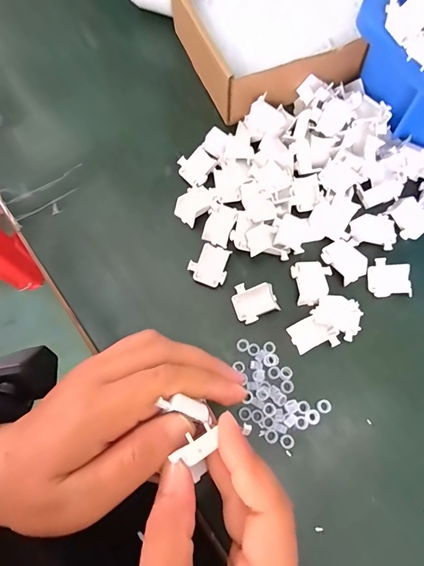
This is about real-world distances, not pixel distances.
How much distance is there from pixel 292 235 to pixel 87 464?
8.35 inches

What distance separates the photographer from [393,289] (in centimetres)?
27.9

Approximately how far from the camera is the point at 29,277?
3.416ft

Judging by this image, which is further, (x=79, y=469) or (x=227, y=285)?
(x=227, y=285)

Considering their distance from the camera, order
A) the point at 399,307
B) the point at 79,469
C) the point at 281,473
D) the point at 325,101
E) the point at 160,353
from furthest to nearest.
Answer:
1. the point at 325,101
2. the point at 399,307
3. the point at 281,473
4. the point at 160,353
5. the point at 79,469

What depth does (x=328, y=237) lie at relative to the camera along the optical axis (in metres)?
0.296

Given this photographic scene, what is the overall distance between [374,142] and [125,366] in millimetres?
248

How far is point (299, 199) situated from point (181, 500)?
233 millimetres

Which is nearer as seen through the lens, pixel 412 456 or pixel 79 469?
pixel 79 469

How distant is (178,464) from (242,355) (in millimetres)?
108

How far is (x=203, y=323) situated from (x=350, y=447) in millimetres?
133

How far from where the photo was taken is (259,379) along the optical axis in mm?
260

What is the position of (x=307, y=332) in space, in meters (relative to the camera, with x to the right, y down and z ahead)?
(0.071, 0.037, 0.272)

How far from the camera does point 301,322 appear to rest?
273 mm

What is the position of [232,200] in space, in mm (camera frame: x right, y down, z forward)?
(18, -68, 305)

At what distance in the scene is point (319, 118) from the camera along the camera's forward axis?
31.3 cm

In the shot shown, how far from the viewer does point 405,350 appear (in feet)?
0.886

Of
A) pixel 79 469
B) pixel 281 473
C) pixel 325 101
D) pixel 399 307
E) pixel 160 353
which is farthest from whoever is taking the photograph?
pixel 325 101

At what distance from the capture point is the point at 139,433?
0.179 meters

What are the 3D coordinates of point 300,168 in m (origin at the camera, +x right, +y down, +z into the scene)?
(0.075, -0.097, 0.312)

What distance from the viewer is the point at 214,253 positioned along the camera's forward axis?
11.48 inches

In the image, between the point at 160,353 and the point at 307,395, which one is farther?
the point at 307,395

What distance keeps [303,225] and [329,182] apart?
4.1 centimetres
